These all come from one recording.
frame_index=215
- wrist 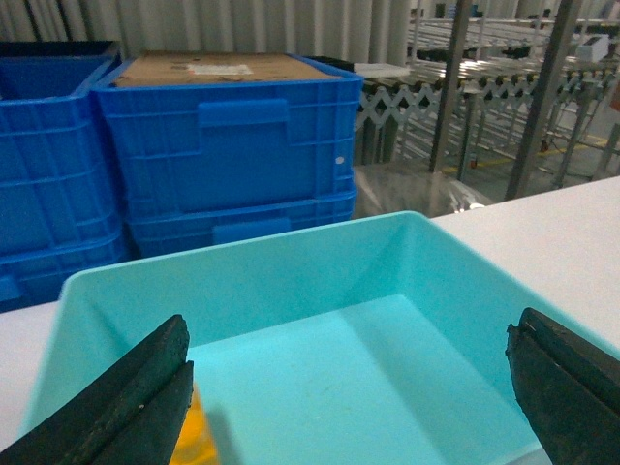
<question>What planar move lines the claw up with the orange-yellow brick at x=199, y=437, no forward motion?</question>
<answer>Left: 7.8 centimetres; down: 14.4 centimetres.</answer>
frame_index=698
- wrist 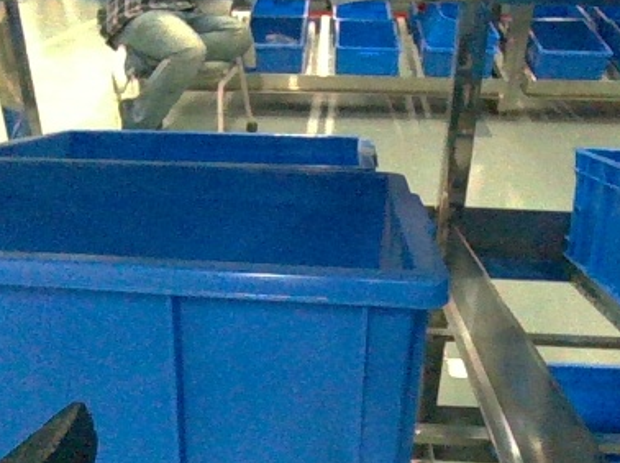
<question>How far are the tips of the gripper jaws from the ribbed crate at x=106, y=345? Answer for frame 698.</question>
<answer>Approximately 27.9 centimetres.</answer>
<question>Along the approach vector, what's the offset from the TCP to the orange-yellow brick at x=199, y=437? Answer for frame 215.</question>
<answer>Approximately 6.3 centimetres.</answer>
